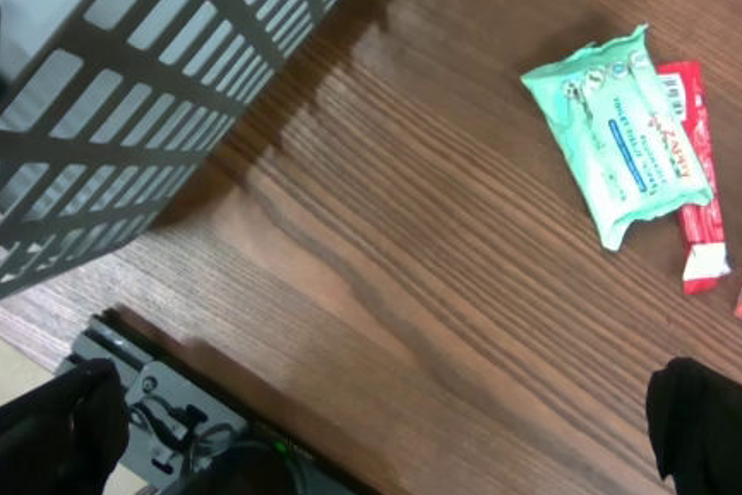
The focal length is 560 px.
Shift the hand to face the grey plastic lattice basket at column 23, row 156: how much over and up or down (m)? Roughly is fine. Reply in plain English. Just 0.11 meters to the left and 0.01 meters up.
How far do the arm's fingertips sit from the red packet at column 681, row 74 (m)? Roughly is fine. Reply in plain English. Around 0.35 meters, I'd say.
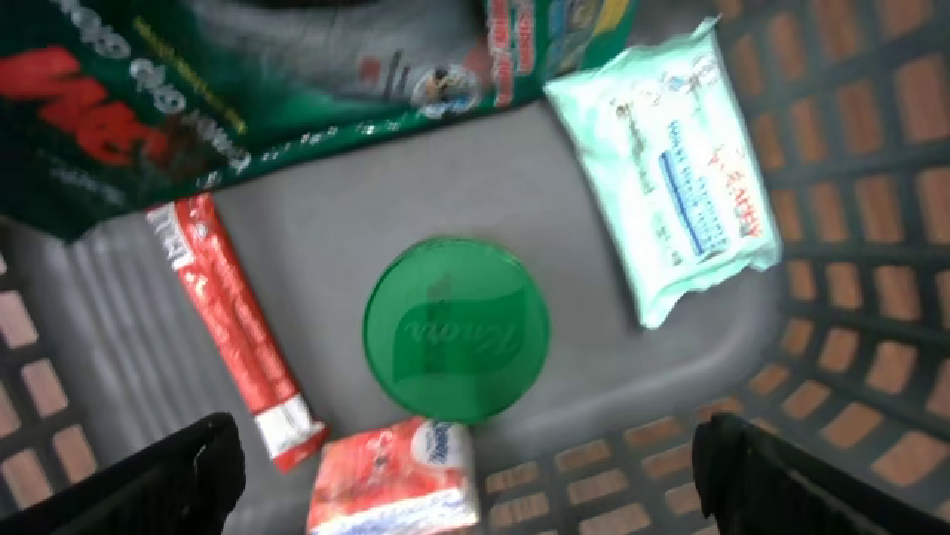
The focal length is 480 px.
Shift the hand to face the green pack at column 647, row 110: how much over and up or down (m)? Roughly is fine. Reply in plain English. Just 0.08 meters to the right and 0.04 meters up.
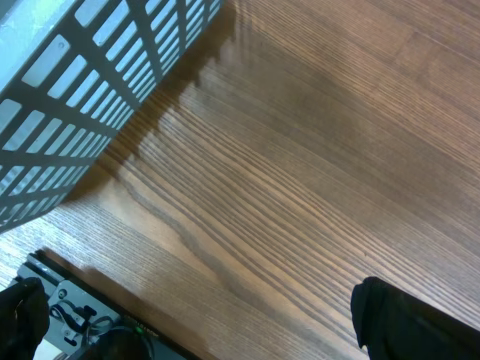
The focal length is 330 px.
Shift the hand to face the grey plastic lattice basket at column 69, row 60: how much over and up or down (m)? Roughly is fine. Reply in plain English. Just 0.07 meters to the left and 0.06 meters up.
